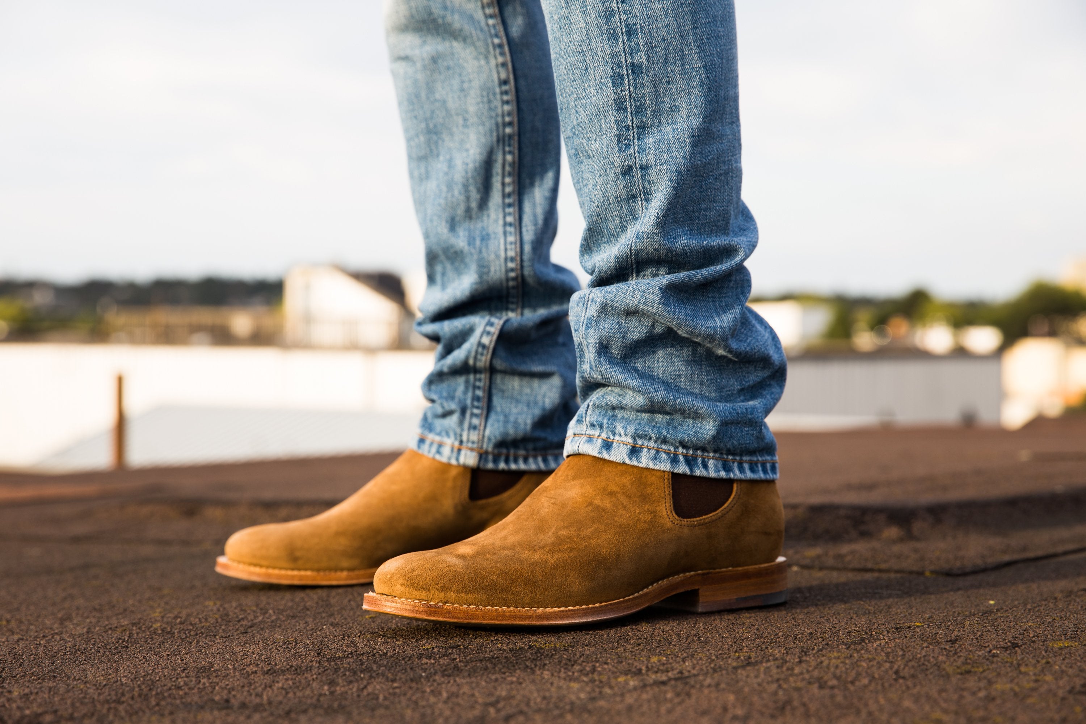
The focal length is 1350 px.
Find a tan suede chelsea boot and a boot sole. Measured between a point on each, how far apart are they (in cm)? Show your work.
Tan suede chelsea boot: at (596, 556), depth ≈ 92.3 cm
Boot sole: at (659, 593), depth ≈ 94.5 cm
Difference in the image plane ≈ 5.4 cm
Depth difference = 94.5 - 92.3 = 2.2 cm
Total distance = sqrt(difference in the image plane^2 + depth difference^2) = sqrt(5.4^2 + 2.2^2) = 5.8 cm
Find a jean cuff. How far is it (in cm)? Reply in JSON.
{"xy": [672, 459], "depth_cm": 94.9}
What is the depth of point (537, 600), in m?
0.903
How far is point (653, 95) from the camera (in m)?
0.946
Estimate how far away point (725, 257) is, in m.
0.958
